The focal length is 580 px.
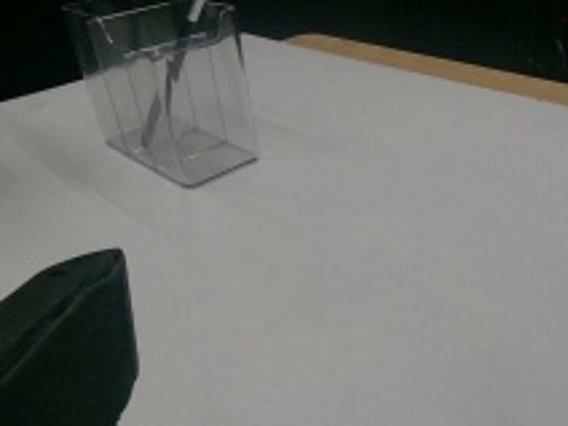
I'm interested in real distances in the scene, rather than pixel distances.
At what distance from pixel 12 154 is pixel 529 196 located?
0.373 metres

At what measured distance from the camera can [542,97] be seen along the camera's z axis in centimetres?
48.4

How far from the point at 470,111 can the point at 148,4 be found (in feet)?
0.819

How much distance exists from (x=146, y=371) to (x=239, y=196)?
145 millimetres

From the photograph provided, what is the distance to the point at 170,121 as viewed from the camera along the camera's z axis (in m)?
0.361

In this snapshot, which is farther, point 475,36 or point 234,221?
point 475,36

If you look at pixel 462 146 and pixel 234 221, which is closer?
pixel 234 221

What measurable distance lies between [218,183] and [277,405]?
0.636 feet

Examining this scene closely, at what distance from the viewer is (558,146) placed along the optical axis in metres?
0.373

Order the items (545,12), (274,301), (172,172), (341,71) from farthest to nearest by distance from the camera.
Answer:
(545,12), (341,71), (172,172), (274,301)

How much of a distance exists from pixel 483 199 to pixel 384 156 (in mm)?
85

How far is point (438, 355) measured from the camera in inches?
9.03

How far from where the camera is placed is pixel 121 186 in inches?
15.62

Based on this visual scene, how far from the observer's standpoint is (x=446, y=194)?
337 mm

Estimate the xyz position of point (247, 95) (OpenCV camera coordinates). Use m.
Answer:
(-0.022, -0.076, 0.385)

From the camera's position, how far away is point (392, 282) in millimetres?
273

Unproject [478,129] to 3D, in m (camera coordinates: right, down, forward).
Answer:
(0.141, -0.060, 0.410)

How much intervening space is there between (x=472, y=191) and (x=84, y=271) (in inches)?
11.46

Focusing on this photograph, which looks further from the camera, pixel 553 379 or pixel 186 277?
pixel 186 277

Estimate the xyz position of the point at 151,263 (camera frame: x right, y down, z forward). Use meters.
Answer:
(-0.068, 0.027, 0.313)

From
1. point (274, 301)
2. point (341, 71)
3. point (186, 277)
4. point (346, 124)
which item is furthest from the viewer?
point (341, 71)

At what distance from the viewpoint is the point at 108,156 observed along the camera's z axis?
1.452 feet

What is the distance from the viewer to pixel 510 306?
0.247 metres
